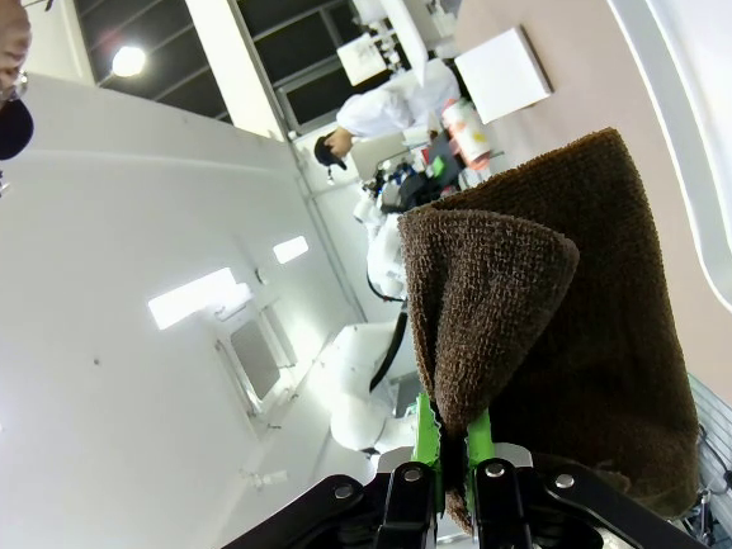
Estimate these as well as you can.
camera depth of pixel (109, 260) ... 7.1 feet
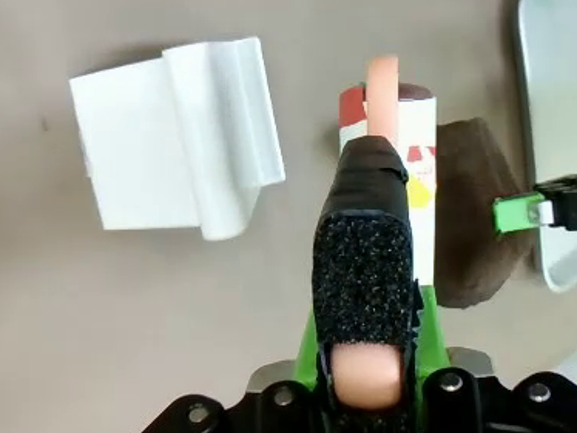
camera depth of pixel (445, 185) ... 1.2 feet
